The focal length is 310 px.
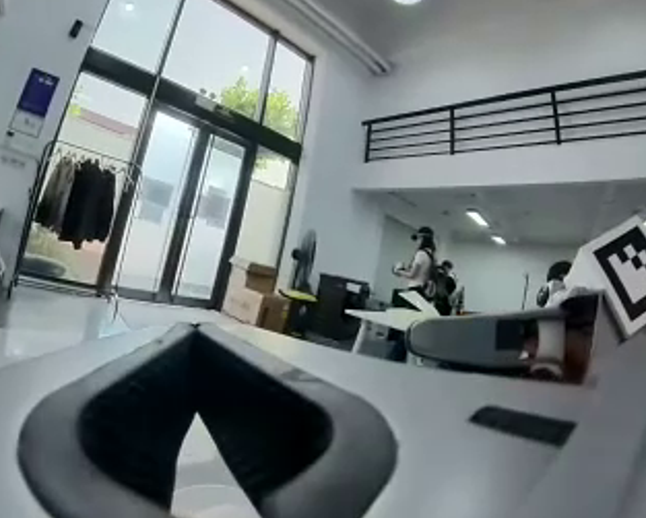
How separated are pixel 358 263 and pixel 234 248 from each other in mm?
2474

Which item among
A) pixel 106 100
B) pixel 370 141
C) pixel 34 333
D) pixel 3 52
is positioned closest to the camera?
pixel 34 333

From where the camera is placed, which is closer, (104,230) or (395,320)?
(395,320)

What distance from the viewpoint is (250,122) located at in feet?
13.41

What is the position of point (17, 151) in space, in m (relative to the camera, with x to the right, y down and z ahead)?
(-2.680, -0.849, 1.774)

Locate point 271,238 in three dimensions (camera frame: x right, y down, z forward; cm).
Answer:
(-75.8, -29.8, 478.0)

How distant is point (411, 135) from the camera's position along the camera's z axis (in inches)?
207.35

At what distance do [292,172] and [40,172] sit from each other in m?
3.66

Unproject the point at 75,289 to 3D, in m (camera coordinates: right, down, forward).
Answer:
(-2.559, 0.491, 2.706)

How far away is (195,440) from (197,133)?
12.872 feet

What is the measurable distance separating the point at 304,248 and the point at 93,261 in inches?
110.54

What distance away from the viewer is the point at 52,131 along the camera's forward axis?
6.544 ft

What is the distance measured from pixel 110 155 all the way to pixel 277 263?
2922 millimetres

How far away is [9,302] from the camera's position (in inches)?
69.68

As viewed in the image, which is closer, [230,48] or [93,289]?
[93,289]

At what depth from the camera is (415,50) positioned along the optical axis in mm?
5244

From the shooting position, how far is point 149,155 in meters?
3.14

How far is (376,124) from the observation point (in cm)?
564.3

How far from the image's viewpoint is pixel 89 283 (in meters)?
2.84

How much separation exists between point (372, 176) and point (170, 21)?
4.04 meters

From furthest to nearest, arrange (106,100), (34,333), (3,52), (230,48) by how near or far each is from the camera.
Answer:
(230,48) → (106,100) → (3,52) → (34,333)

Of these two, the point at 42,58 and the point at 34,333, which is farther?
the point at 42,58

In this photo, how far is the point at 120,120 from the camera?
274.4 centimetres
